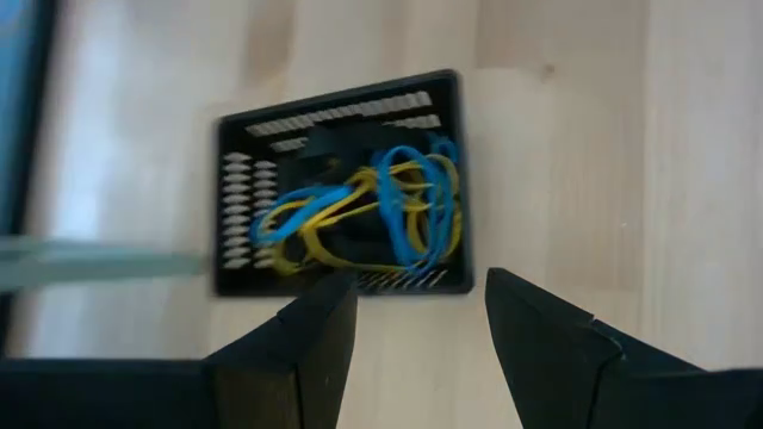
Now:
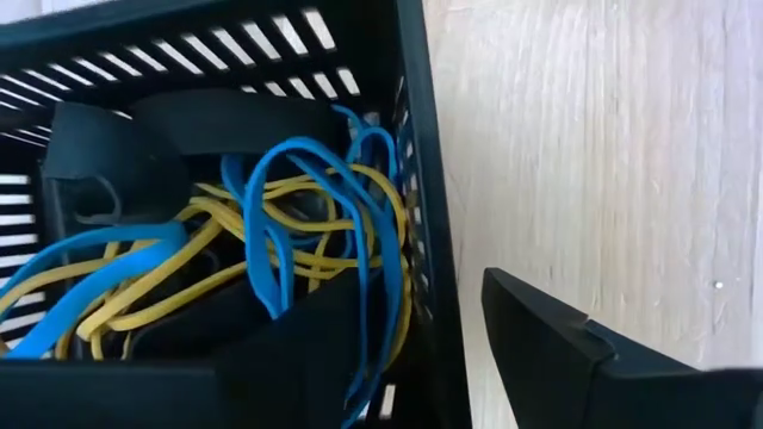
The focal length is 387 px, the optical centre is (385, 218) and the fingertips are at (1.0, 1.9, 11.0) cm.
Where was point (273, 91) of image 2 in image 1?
[398, 124]
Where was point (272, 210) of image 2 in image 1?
[393, 178]
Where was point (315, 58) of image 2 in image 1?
[420, 110]
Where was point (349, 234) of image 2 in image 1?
[430, 190]
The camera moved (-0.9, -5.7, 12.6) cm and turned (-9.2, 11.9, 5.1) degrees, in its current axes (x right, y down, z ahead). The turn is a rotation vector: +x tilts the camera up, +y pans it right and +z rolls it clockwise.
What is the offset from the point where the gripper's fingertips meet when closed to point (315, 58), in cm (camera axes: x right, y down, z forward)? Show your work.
Match in image 1: (420, 110)
Lens distortion: small, but the point shifts too little to triangulate reliably
Depth: about 9.7 cm
Right of the camera = (x - centre x) * depth / focal length = (315 - 385) * 9.7 / 387 = -1.8 cm
Down from the camera = (y - centre y) * depth / focal length = (58 - 218) * 9.7 / 387 = -4.0 cm
Offset = (right, down, depth) - fingertips = (-1.8, -4.0, 9.7) - (1.0, 1.9, 11.0) = (-2.8, -5.9, -1.3) cm
Would closing now pinch that exact spot? no
